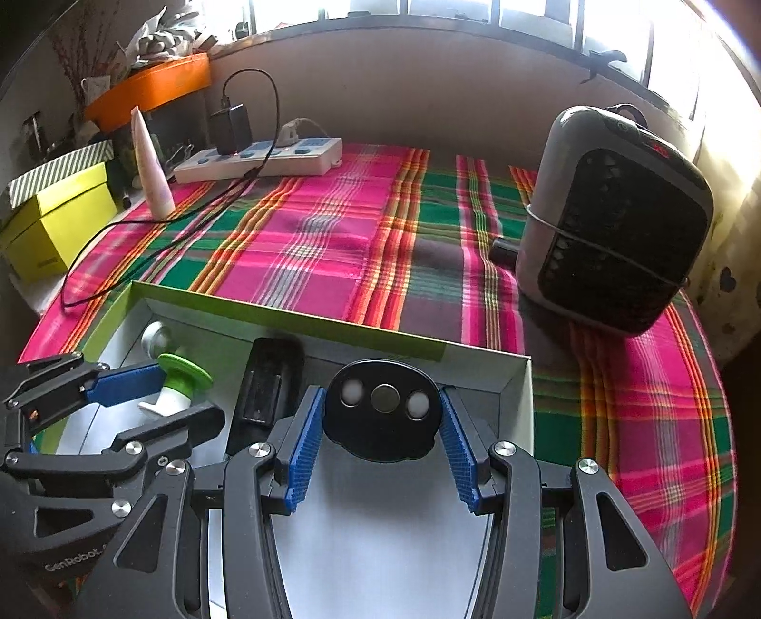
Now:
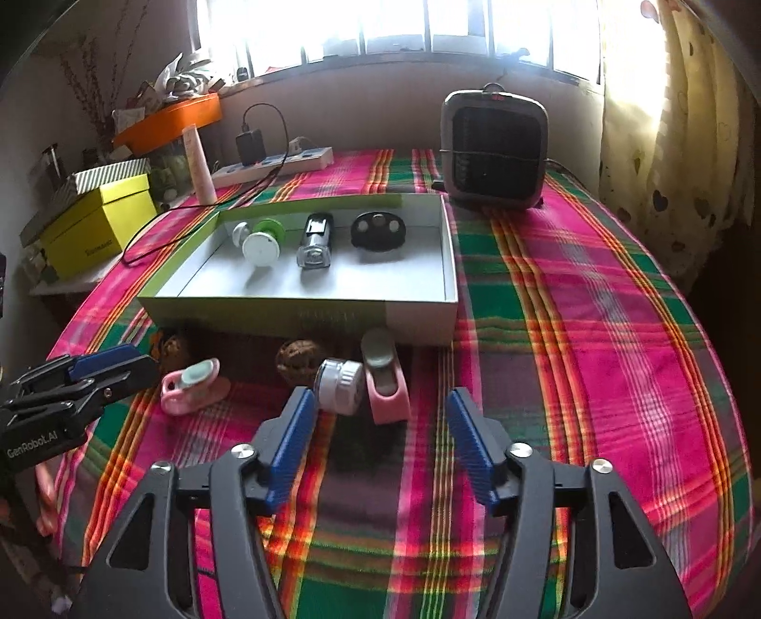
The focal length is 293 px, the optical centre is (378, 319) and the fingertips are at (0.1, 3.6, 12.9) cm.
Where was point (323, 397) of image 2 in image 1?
out of view
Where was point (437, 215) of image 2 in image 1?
[508, 380]
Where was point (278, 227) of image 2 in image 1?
[196, 371]
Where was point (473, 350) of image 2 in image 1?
out of view
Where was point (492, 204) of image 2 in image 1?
[584, 325]
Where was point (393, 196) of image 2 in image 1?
[428, 332]
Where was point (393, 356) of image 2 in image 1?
out of view
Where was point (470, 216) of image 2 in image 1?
[551, 356]
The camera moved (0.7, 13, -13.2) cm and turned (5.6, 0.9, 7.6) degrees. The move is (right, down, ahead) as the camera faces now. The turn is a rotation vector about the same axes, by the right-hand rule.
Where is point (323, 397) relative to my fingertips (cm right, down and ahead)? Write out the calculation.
In image 1: out of view, so can't triangulate
Depth ~ 13.5 cm
Right of the camera = (x - centre x) * depth / focal length = (323 - 378) * 13.5 / 293 = -2.5 cm
Down from the camera = (y - centre y) * depth / focal length = (397 - 319) * 13.5 / 293 = 3.6 cm
From the fingertips = (right, down, depth) - fingertips = (-2.5, 3.6, 13.5) - (0.1, 3.6, 12.9) = (-2.6, 0.0, 0.6) cm
Would the fingertips close on that exact spot? maybe
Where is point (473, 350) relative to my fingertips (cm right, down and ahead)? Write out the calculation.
In image 1: out of view, so can't triangulate
Depth ~ 16.8 cm
Right of the camera ~ 5.6 cm
Down from the camera ~ 1.8 cm
From the fingertips = (right, down, depth) - fingertips = (5.6, 1.8, 16.8) - (0.1, 3.6, 12.9) = (5.5, -1.8, 3.9) cm
Would the fingertips close on that exact spot? no
